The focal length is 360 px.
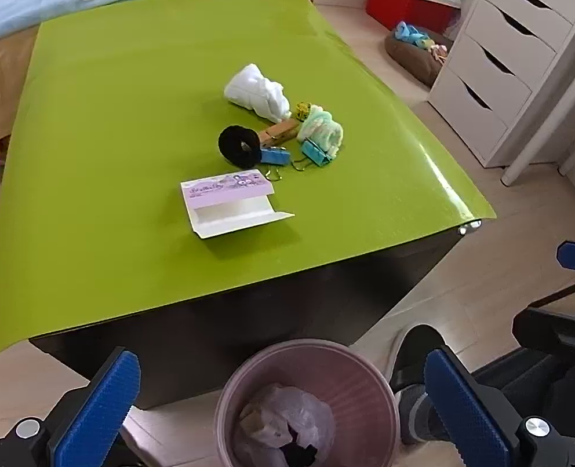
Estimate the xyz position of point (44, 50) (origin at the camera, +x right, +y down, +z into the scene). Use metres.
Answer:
(-0.354, -0.277, 0.385)

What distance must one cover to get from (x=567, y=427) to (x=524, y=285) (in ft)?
2.369

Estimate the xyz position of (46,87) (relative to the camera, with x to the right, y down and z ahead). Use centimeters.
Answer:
(-28.7, -18.0, 33.0)

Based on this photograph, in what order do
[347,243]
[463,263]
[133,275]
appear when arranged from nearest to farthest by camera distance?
[133,275] < [347,243] < [463,263]

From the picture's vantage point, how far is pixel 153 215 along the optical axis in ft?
0.833

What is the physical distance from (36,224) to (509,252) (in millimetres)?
1012

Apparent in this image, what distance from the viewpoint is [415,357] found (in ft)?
1.912

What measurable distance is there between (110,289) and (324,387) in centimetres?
37.8

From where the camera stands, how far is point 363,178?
0.315 metres

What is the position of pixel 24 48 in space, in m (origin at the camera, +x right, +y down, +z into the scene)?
(-0.492, -0.359, 0.468)

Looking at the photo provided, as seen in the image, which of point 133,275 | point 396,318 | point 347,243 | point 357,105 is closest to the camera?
point 133,275

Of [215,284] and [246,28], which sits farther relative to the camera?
[246,28]

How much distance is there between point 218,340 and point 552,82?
1.041m

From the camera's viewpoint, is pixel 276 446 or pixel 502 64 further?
pixel 502 64

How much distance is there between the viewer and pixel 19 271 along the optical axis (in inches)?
8.22

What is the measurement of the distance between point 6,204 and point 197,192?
187 millimetres

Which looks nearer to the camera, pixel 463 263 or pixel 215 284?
pixel 215 284

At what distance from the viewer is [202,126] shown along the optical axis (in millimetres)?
319

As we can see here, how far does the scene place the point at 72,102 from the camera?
0.317 metres

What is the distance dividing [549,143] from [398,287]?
1.122 m

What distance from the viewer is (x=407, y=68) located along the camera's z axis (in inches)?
50.76

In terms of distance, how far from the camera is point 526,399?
24.9 centimetres

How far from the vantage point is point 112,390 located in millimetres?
87
